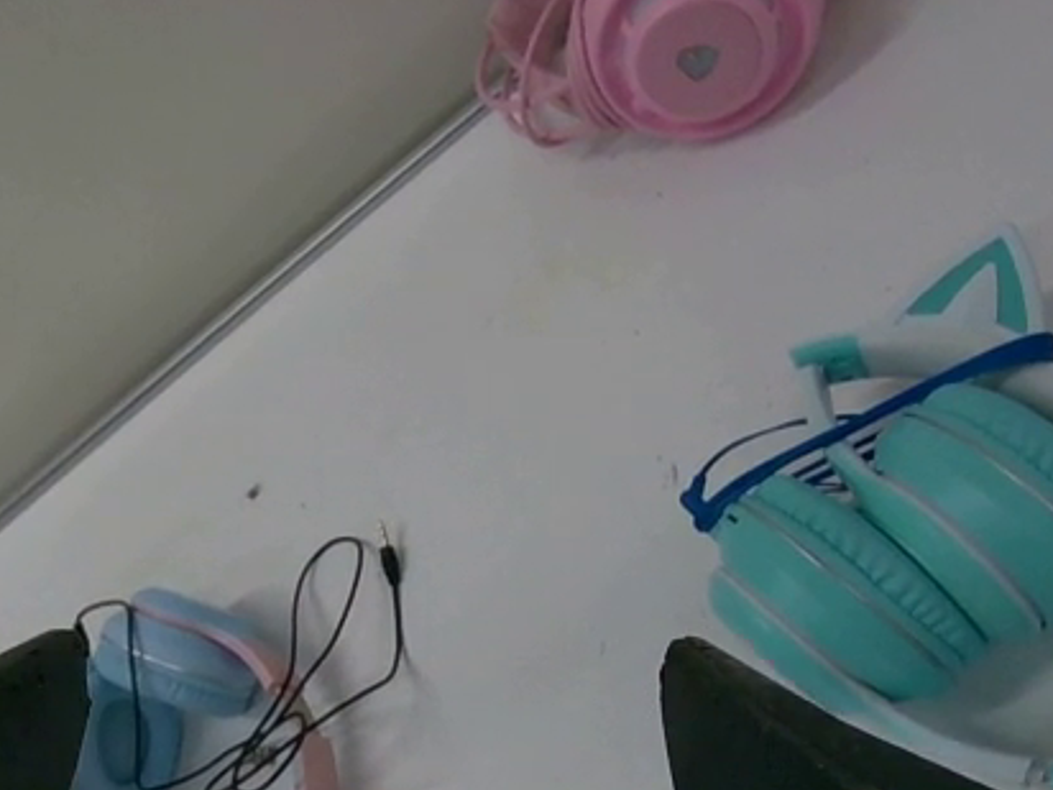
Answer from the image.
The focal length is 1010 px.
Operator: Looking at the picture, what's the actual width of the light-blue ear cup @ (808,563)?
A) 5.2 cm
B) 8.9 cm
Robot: A
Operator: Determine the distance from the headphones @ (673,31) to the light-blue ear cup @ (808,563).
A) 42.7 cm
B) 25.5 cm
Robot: B
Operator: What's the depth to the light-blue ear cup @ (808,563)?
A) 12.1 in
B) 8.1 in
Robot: A
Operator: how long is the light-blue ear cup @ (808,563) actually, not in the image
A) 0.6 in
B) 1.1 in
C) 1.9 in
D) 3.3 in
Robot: D
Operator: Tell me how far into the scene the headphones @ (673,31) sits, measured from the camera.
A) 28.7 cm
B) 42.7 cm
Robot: B
